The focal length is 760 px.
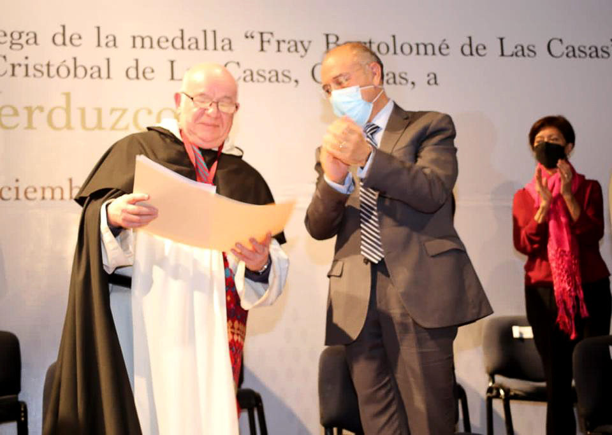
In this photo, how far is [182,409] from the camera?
272 centimetres

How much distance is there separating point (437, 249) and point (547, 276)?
80.5 inches

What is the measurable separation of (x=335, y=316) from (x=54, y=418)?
3.80 feet

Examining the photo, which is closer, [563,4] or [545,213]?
[545,213]

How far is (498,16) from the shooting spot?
5922 millimetres

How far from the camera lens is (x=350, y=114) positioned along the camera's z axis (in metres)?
3.26

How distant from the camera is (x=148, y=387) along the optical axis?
2756mm

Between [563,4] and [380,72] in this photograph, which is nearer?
[380,72]

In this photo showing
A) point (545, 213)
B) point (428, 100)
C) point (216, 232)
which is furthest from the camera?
point (428, 100)

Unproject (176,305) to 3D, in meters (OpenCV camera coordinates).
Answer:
(-0.48, 0.32, 2.79)

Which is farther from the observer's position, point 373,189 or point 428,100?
point 428,100

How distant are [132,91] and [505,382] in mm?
3432

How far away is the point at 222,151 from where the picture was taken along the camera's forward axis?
10.3 ft

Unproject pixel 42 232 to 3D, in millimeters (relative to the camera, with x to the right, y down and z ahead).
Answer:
(-1807, 100, 5184)

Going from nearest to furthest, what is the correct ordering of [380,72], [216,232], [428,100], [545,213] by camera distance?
[216,232] < [380,72] < [545,213] < [428,100]

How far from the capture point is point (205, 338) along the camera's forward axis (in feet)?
9.16

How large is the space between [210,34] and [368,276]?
3064mm

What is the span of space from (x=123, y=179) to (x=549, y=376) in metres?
2.92

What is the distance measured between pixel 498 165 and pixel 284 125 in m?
1.68

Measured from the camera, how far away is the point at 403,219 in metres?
3.07

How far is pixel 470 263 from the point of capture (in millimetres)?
3119

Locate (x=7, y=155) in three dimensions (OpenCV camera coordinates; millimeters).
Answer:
(-2042, -427, 5172)

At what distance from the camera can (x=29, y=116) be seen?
5.23 metres
